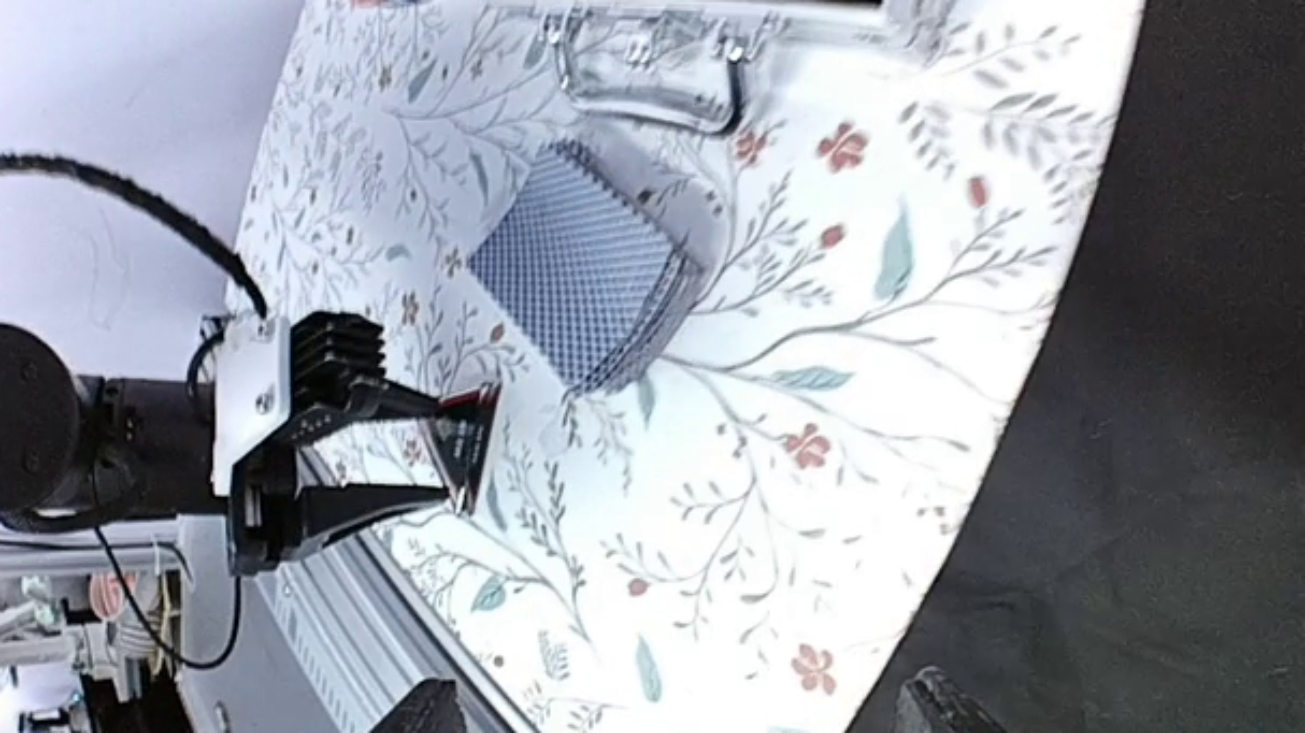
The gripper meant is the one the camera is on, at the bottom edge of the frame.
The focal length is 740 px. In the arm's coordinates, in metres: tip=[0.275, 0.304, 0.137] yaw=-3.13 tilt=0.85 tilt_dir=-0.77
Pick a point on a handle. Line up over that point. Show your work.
Handle: at (678, 108)
Where the gripper would land: (961, 559)
Error right in the image ≈ -0.093 m
Error up in the image ≈ 0.157 m
Image right, in the arm's axes = (cos(yaw), sin(yaw)) = (cos(-3.13), sin(-3.13)) = (-1.000, -0.012)
Image up, in the arm's axes = (-sin(yaw), cos(yaw)) = (0.012, -1.000)
Move = error right × image right + error up × image up = -0.093 × (-1.000, -0.012) + 0.157 × (0.012, -1.000) = (0.095, -0.156) m
Goal = tip + move = (0.275, 0.304) + (0.095, -0.156) = (0.370, 0.148) m
Distance to move = √(0.095² + (-0.156)²) = 0.183 m
Lined up already (within 0.02 m)? 0.183 ≥ 0.02, so no
